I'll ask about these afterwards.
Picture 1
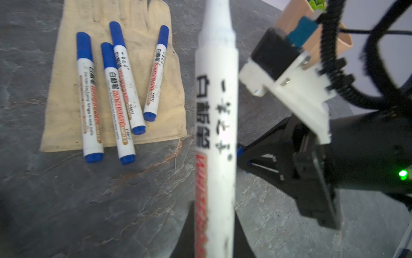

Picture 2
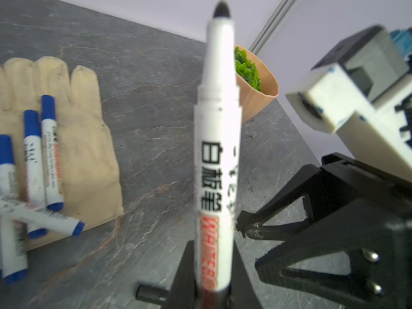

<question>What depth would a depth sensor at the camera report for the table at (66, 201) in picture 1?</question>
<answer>4.8 inches</answer>
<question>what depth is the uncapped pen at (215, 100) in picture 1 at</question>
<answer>1.7 inches</answer>
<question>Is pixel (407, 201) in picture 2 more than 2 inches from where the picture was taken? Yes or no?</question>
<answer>yes</answer>
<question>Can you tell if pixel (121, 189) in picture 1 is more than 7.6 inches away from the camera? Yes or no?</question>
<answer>no</answer>
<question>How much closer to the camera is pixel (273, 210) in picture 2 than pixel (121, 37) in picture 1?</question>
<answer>1.4 inches</answer>
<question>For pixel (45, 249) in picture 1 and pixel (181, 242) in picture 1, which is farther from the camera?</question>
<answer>pixel (45, 249) in picture 1</answer>
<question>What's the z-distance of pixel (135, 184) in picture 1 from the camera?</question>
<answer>5.8 inches</answer>
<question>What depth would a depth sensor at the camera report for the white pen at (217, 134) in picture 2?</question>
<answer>1.8 inches</answer>
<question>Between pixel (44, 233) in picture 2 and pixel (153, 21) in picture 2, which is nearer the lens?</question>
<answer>pixel (44, 233) in picture 2</answer>
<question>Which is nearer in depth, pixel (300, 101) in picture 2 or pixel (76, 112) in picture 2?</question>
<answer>pixel (300, 101) in picture 2</answer>
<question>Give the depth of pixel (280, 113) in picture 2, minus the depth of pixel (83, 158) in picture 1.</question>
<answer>17.9 inches</answer>
